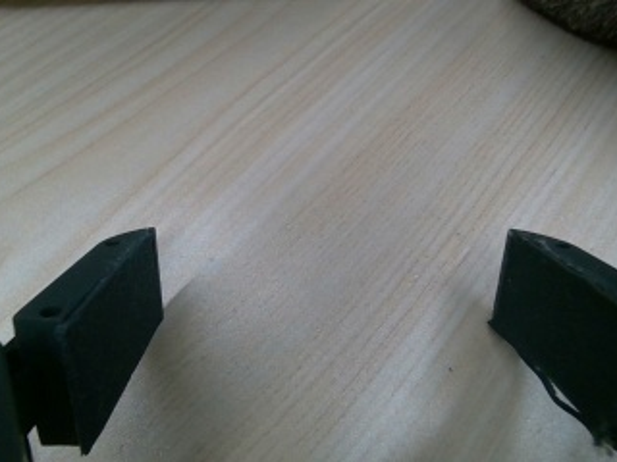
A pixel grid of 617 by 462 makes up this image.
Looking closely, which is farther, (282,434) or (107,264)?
(282,434)

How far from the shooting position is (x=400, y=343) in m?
0.101

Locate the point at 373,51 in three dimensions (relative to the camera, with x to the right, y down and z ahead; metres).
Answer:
(0.023, -0.064, 0.148)

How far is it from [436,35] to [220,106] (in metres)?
0.083

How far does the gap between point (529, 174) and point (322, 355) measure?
0.266 ft

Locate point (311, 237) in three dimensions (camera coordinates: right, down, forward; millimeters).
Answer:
(1, 2, 113)

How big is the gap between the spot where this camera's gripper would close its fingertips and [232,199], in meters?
0.032

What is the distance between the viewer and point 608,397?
0.224 ft

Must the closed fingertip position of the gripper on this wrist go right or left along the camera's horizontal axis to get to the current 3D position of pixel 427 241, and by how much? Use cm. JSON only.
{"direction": "right", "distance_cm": 2.7}

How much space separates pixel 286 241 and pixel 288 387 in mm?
37

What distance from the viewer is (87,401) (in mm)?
59

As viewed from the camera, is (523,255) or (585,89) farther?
(585,89)

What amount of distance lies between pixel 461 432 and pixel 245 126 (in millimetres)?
101

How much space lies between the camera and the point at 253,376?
3.79 inches

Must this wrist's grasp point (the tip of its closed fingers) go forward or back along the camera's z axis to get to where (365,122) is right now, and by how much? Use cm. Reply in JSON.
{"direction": "forward", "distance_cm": 1.9}

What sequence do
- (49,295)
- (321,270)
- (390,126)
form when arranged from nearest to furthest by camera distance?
(49,295) → (321,270) → (390,126)

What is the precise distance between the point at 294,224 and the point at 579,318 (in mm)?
68

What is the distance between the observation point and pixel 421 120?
0.134 meters

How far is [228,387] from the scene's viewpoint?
0.095 meters

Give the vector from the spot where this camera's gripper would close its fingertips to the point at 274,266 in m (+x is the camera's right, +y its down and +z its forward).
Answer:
(-0.014, 0.002, -0.005)

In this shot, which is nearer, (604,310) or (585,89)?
(604,310)

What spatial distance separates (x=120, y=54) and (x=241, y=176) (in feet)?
0.230

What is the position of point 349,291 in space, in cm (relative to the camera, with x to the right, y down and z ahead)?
(1.0, 1.5, 10.7)

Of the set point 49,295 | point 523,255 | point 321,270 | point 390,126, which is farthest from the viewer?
point 390,126

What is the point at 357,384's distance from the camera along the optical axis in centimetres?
9.6

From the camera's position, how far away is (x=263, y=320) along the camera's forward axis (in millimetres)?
103

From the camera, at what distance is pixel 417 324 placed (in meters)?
0.103
